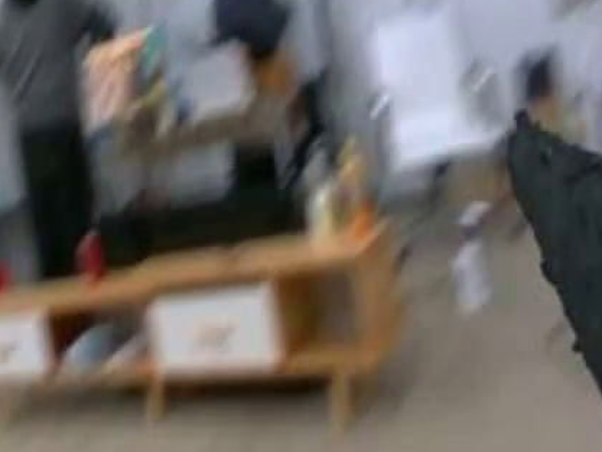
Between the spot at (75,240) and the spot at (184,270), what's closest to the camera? the spot at (184,270)
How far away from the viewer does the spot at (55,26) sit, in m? 3.16 m
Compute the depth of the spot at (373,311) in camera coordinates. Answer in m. 2.08 m
